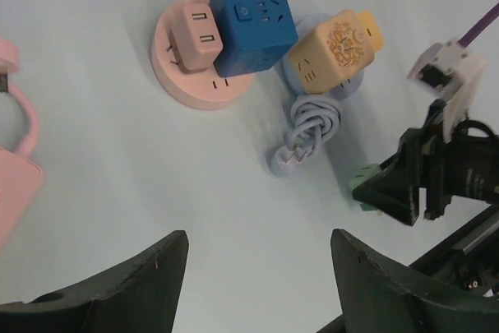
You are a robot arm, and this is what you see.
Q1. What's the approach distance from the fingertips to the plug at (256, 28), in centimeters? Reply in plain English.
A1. The along-axis distance from the fingertips to the plug at (256, 28) works out to 19.2 cm.

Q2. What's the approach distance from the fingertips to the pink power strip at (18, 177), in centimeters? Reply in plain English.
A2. The along-axis distance from the fingertips to the pink power strip at (18, 177) works out to 8.4 cm.

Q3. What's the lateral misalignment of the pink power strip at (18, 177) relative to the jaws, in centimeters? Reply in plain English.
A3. The left/right gap between the gripper fingers and the pink power strip at (18, 177) measures 18.0 cm left.

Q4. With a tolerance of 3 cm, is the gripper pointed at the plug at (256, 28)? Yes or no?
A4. Yes

